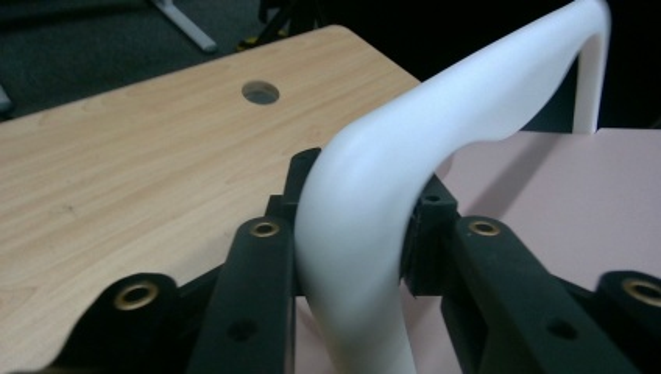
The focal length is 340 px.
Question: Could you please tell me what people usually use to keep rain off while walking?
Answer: An umbrella or a raincoat

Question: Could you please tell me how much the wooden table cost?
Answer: Sorry, the photo can't show that.

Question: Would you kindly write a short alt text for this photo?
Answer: A black robotic gripper holds a smooth, curved white object beside a light wood tabletop.

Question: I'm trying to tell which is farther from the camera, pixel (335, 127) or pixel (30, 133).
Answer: pixel (335, 127)

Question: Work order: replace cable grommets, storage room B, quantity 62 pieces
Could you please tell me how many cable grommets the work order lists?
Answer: 62 pieces

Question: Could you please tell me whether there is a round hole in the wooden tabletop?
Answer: Yes, there is a round hole in the tabletop.

